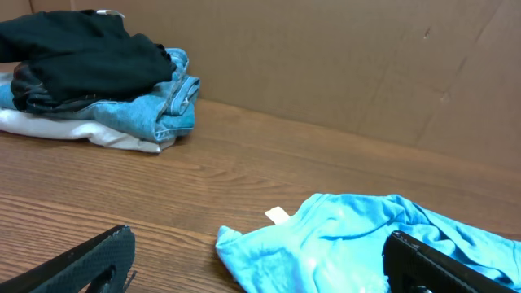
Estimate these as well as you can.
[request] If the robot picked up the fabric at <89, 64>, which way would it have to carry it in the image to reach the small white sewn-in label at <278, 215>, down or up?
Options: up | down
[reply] down
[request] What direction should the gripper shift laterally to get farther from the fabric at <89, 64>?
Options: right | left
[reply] right
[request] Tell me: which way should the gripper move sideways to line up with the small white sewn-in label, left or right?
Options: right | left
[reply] right
